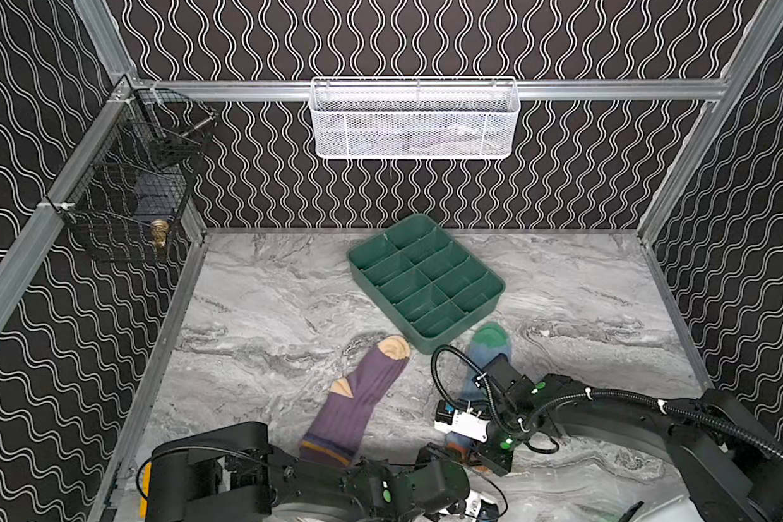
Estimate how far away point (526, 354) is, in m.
1.006
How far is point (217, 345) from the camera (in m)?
1.021
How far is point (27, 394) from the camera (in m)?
0.695
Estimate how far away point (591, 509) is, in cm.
81.4
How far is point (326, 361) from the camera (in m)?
0.991
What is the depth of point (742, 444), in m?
0.494
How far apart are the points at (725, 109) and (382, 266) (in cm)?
78.2
